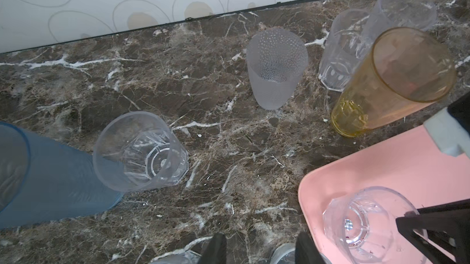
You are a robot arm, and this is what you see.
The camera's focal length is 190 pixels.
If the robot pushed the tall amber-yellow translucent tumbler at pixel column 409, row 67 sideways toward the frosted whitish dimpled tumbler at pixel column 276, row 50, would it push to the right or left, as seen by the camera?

left

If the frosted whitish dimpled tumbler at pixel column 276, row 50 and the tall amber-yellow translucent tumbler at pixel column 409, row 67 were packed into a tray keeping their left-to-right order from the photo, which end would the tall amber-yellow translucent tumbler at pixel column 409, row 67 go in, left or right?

right

